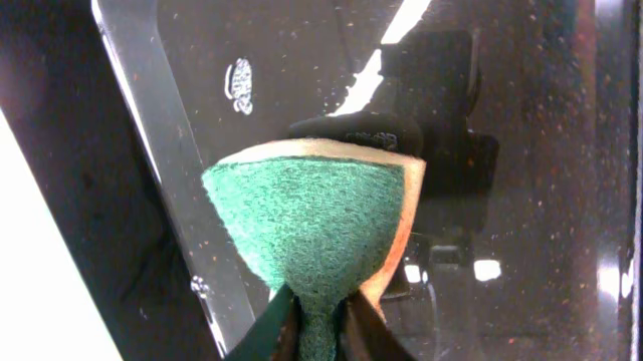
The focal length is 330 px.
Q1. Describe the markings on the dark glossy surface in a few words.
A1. Scattered clear droplets and wet spots

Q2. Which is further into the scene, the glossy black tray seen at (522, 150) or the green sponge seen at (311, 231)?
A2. The glossy black tray.

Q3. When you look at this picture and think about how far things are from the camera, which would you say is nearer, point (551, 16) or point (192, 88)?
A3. Point (551, 16).

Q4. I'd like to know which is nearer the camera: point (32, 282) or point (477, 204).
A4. Point (477, 204).

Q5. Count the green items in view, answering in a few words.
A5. One green item

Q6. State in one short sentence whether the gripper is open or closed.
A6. The gripper is closed on the green item.

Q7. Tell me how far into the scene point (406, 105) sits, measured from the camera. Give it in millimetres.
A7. Approximately 108 millimetres.

